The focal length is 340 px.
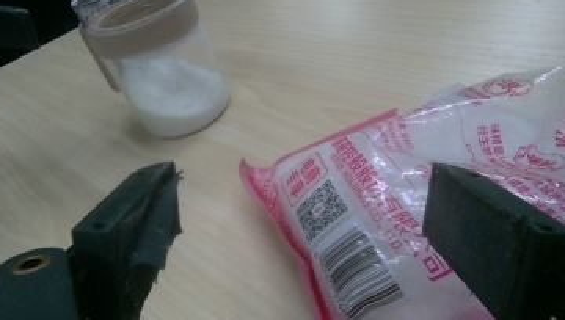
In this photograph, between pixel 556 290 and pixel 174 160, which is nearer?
pixel 556 290

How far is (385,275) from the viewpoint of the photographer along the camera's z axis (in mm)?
112

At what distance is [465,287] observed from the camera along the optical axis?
0.349 ft

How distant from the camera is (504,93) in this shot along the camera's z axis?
164 millimetres

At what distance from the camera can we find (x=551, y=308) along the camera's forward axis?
66mm

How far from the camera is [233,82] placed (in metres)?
0.324

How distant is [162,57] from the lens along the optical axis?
0.230 metres

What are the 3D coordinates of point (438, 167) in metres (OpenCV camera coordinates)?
(0.040, 0.002, 0.089)

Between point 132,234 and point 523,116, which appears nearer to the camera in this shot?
point 132,234

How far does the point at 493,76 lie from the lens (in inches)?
9.92

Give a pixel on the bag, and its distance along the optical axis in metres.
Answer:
[379,192], 0.131 metres

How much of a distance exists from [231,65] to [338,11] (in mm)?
138

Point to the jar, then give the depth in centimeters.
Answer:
(156, 63), 23.1 centimeters

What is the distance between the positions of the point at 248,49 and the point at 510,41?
0.237 m

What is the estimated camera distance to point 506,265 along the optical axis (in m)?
0.069

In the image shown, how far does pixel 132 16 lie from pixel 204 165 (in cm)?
12.1

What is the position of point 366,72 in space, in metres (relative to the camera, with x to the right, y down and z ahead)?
(0.070, -0.073, 0.288)

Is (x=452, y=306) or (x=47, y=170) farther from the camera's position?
(x=47, y=170)

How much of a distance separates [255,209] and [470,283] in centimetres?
14.6
